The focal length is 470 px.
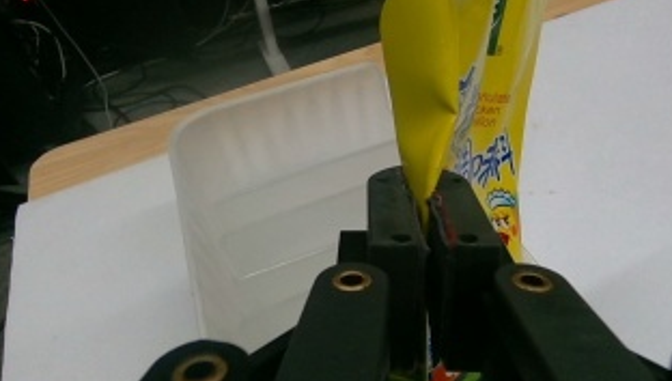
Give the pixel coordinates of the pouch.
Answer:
(472, 74)

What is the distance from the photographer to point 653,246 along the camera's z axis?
264 mm

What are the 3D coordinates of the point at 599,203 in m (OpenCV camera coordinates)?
(0.171, 0.008, 0.291)

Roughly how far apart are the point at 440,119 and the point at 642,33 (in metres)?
0.44

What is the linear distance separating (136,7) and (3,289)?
0.95 meters

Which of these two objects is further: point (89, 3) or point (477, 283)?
point (89, 3)

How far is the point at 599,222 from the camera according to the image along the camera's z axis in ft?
0.92

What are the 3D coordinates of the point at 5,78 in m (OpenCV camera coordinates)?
(-0.874, -0.298, 1.291)

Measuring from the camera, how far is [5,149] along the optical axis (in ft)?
4.14

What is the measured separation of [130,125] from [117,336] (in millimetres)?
235

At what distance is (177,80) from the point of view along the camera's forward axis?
170.7cm

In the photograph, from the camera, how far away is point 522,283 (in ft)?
0.23

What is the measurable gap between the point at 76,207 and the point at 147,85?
58.97 inches

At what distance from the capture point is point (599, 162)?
1.031ft

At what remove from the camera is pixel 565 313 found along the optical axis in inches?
2.47

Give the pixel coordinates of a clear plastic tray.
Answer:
[278, 203]

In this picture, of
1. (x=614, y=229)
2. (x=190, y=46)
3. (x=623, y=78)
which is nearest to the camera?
(x=614, y=229)

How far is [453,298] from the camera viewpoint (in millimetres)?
79

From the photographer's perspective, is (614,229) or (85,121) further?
(85,121)
